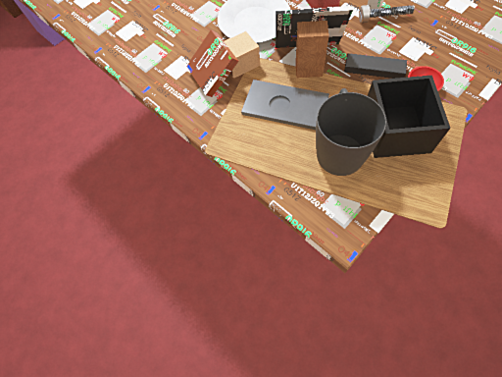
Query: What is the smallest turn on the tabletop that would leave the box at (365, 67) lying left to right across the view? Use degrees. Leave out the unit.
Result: 13
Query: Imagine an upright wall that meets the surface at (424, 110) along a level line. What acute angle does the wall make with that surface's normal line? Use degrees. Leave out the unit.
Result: 90
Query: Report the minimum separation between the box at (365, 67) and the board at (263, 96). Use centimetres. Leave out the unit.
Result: 6.5
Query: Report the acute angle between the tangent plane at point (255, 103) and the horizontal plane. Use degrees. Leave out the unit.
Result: 0
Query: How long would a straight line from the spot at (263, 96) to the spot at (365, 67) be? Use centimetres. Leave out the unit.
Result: 19.0
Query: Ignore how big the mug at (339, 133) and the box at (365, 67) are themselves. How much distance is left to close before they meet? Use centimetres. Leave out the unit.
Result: 10.6
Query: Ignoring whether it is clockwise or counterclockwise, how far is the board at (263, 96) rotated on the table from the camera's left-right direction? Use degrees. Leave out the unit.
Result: 17
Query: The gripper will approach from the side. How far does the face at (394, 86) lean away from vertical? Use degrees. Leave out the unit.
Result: 1
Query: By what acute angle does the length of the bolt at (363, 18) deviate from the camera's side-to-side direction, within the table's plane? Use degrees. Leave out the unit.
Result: 3
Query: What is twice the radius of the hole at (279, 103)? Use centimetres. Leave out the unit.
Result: 3.7
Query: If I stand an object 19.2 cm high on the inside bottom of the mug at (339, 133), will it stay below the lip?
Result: nope
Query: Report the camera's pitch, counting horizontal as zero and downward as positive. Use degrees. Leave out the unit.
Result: 65
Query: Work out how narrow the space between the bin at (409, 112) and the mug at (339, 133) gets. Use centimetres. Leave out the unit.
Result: 0.7
